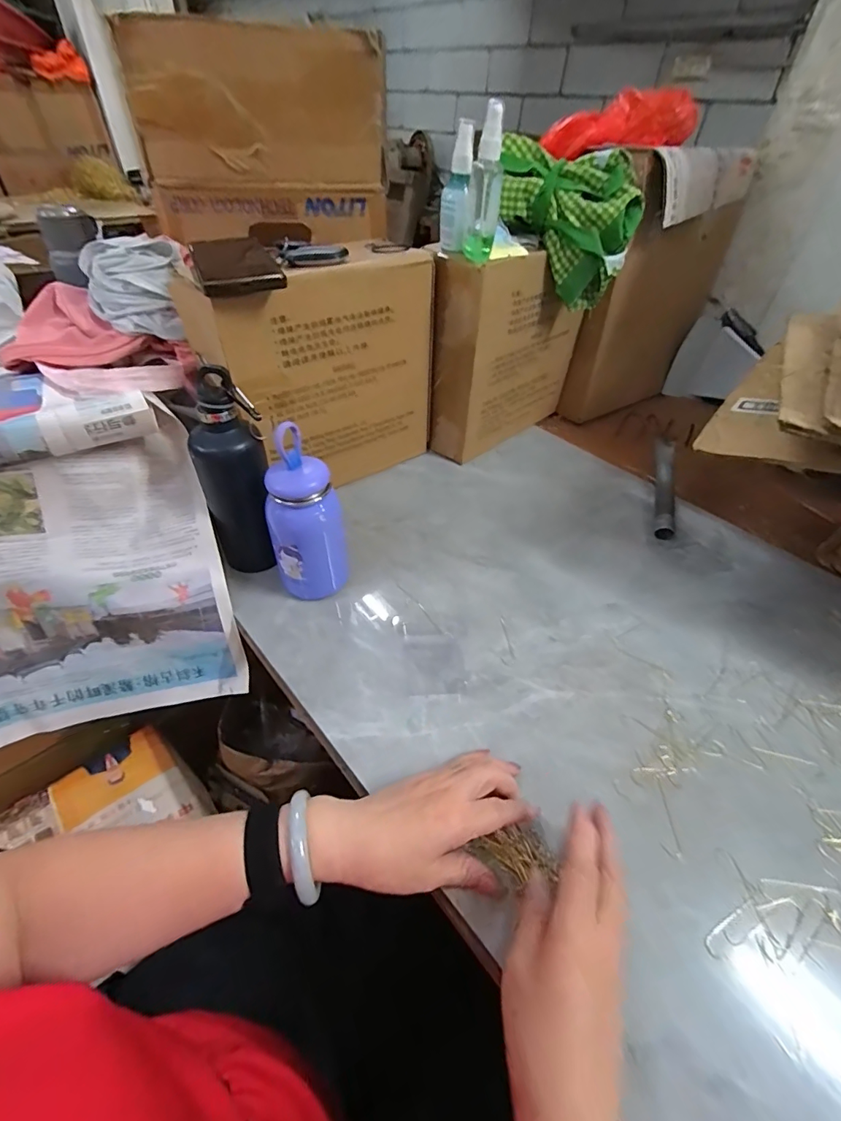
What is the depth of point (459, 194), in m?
0.523
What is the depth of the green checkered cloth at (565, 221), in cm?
60.4
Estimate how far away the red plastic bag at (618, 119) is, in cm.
64.7
